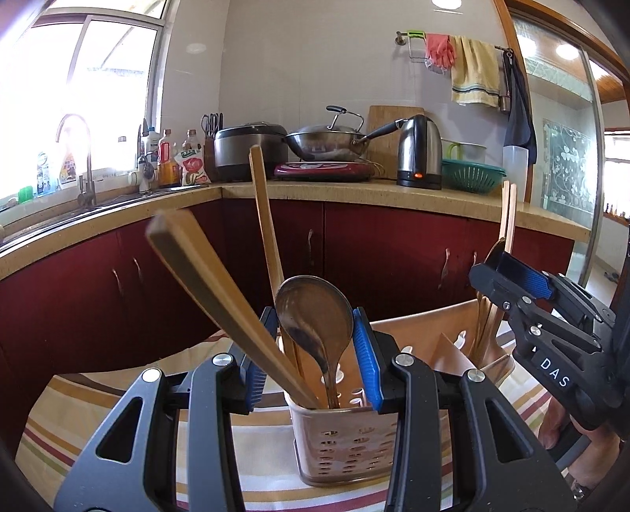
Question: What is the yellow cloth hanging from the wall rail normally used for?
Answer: Drying or wiping things.

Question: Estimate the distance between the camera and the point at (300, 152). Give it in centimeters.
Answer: 79.8 centimetres

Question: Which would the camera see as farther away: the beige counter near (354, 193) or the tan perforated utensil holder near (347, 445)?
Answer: the beige counter

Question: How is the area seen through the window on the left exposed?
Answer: Overexposed and nearly white.

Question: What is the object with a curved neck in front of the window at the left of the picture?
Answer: It is a metal sink faucet.

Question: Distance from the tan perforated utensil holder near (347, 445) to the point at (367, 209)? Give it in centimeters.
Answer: 52.2 centimetres

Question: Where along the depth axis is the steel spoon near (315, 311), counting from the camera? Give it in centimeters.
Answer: 11.5 centimetres

